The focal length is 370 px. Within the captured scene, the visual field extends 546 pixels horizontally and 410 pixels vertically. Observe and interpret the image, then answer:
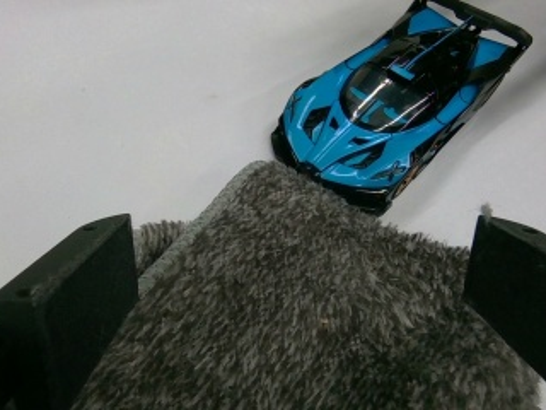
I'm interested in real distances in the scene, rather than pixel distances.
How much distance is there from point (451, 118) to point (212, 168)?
115 mm

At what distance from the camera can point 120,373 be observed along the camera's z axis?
0.113 meters

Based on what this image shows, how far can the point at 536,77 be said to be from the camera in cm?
23.1

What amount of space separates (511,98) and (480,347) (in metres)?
0.169

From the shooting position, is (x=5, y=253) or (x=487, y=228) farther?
(x=5, y=253)

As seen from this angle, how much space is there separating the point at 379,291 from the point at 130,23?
9.03 inches

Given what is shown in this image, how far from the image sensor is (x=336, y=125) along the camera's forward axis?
16.8 centimetres

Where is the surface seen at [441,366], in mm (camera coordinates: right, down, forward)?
(51, 49, 113)

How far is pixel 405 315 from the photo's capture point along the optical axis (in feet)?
0.411

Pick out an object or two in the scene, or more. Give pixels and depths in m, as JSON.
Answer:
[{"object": "grey fleecy cloth", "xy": [307, 315], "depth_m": 0.125}]

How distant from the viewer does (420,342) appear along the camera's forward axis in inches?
4.71

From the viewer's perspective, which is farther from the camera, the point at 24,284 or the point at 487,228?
the point at 487,228

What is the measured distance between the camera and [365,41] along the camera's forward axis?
243 mm

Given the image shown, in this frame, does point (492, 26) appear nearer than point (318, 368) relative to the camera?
No

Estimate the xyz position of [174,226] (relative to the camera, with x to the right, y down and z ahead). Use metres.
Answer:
(-0.040, 0.009, 0.148)

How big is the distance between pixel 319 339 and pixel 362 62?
0.136 metres

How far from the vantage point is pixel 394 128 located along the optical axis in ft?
0.544

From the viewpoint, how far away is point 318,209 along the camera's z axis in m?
0.143
